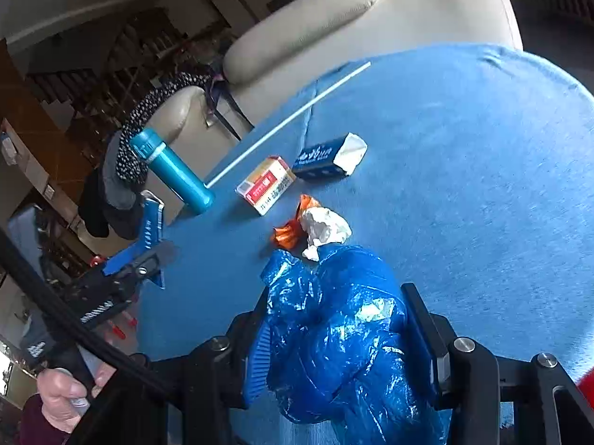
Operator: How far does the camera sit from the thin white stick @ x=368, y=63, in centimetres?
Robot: 70.5 centimetres
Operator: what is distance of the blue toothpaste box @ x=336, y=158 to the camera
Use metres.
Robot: 0.369 metres
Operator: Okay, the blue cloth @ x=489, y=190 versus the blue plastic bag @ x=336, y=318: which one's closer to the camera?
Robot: The blue plastic bag
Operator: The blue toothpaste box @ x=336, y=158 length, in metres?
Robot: 0.109 metres
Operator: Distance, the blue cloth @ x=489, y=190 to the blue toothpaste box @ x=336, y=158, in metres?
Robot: 0.193 metres
